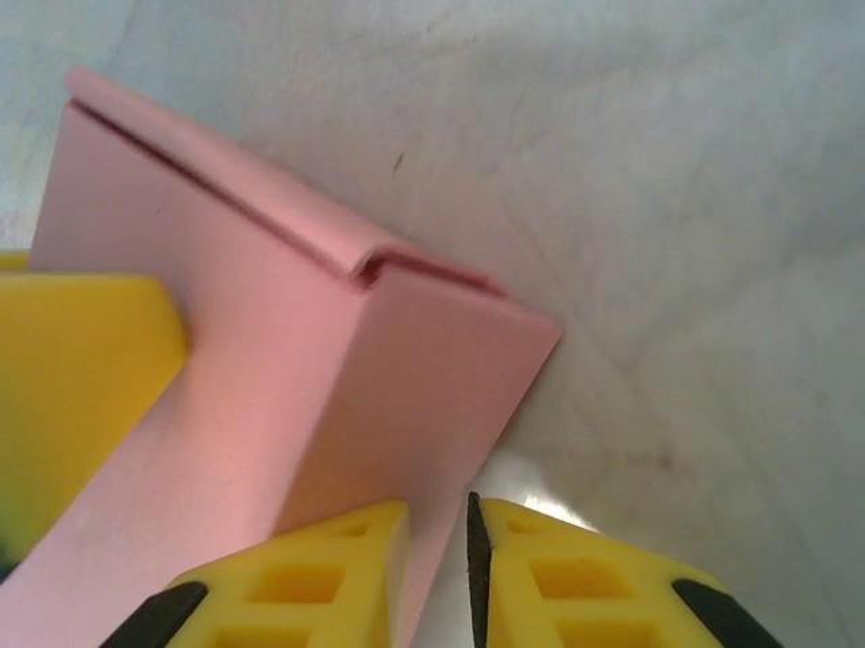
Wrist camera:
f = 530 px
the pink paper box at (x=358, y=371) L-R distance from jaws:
Left 1 centimeter
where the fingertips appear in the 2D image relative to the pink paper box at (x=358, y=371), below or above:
Below
